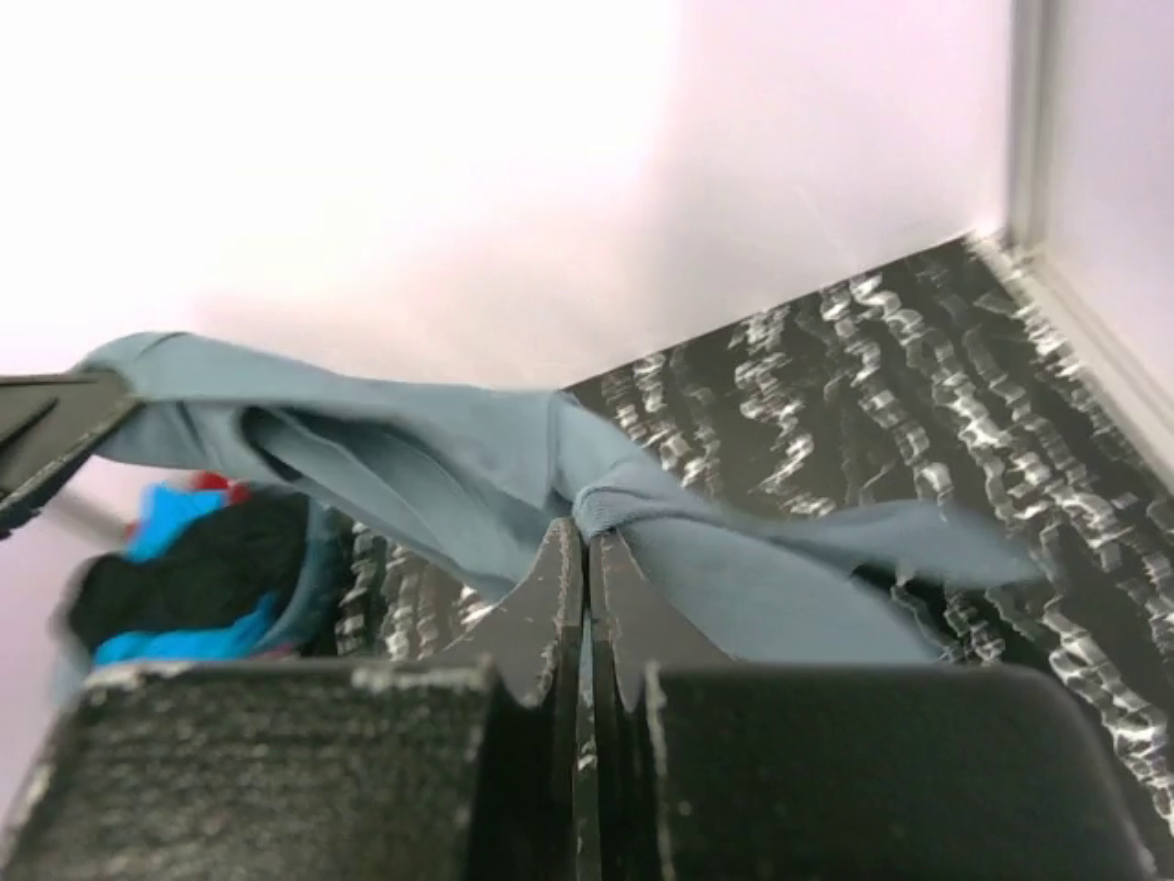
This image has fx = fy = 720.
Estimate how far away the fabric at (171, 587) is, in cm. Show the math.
Actual size ≈ 25.9 cm
Edges: (69, 626), (305, 537)
Size in the image = √((305 − 69)² + (626 − 537)²) = 252 px
Depth = focal length × actual size ÷ size in the image = 720 × 25.9 ÷ 252 = 74.0 cm
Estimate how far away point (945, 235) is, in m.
0.780
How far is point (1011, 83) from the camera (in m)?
0.649
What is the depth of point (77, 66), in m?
0.558
